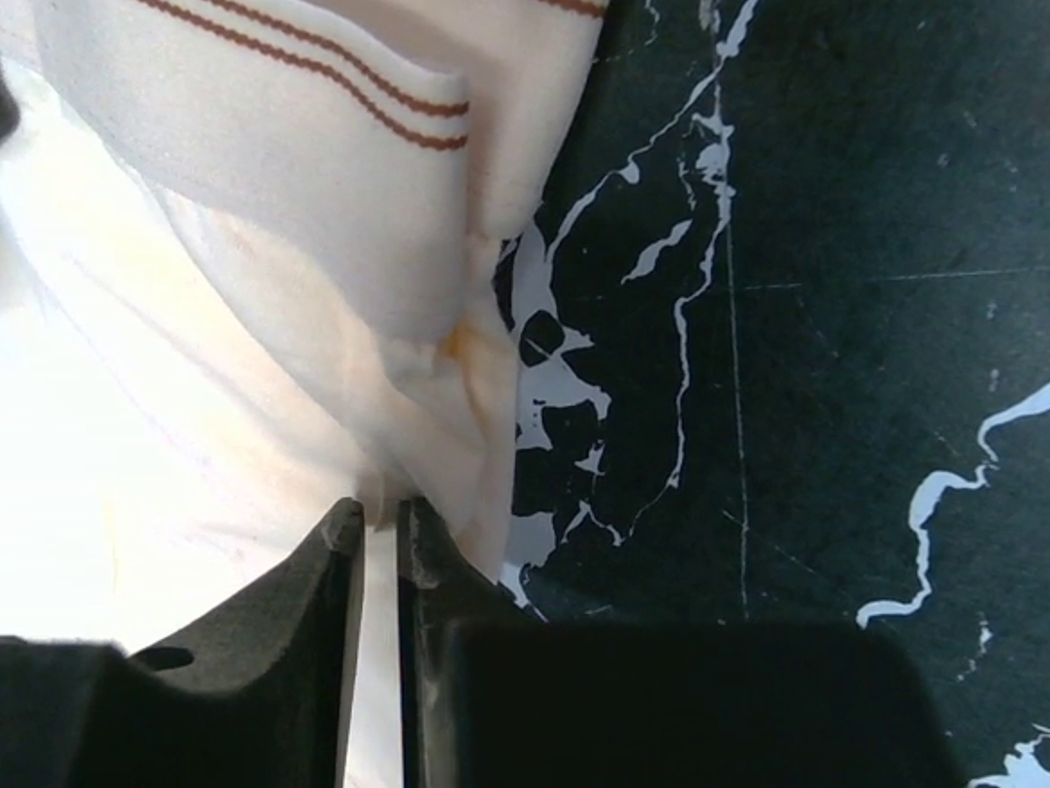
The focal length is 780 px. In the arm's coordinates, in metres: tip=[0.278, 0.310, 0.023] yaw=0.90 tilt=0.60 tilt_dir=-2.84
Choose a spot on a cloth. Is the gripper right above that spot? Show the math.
Cloth: at (185, 347)
Going straight down, the gripper lands at: (376, 514)
Error right in the image ≈ -0.040 m
Error up in the image ≈ 0.027 m
Image right, in the arm's axes = (cos(yaw), sin(yaw)) = (cos(0.90), sin(0.90)) = (0.622, 0.783)
Image up, in the arm's axes = (-sin(yaw), cos(yaw)) = (-0.783, 0.622)
Move = error right * image right + error up * image up = -0.040 * (0.622, 0.783) + 0.027 * (-0.783, 0.622) = (-0.046, -0.015) m
Goal = tip + move = (0.278, 0.310) + (-0.046, -0.015) = (0.232, 0.295) m
Length of the move = sqrt((-0.046)^2 + (-0.015)^2) = 0.048 m
Lined up (within 0.02 m)? 0.048 >= 0.02, so no
